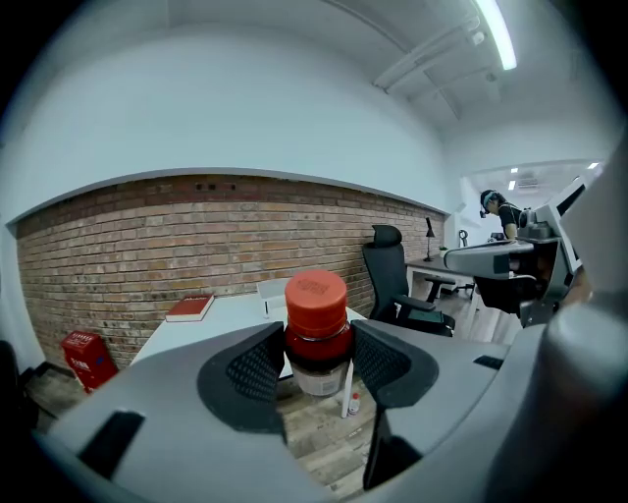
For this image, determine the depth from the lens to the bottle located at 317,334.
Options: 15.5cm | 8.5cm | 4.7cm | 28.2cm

8.5cm

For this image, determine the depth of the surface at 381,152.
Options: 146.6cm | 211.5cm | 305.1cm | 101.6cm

101.6cm

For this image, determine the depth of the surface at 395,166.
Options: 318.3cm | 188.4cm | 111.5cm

111.5cm

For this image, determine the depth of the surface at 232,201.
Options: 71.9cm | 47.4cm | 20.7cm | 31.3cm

71.9cm

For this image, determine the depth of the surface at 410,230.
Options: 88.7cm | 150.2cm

150.2cm

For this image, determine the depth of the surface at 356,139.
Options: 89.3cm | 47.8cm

89.3cm

